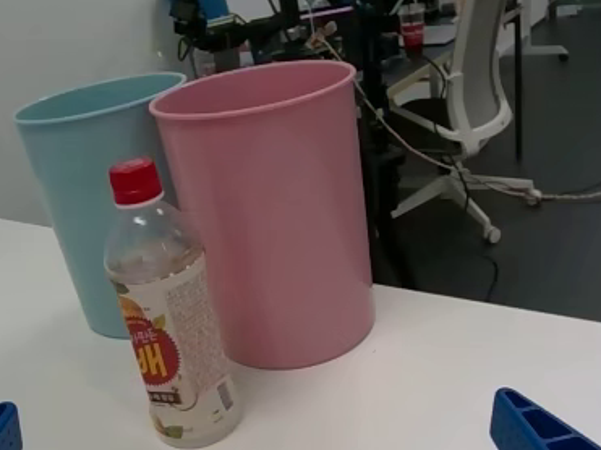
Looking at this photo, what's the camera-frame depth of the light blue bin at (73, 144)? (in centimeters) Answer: 52.8 cm
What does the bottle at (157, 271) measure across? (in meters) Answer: 0.057 m
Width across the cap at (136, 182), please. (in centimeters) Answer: 3.0 cm
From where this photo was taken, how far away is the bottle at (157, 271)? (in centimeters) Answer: 40.7 cm
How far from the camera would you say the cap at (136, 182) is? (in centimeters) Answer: 40.1 cm
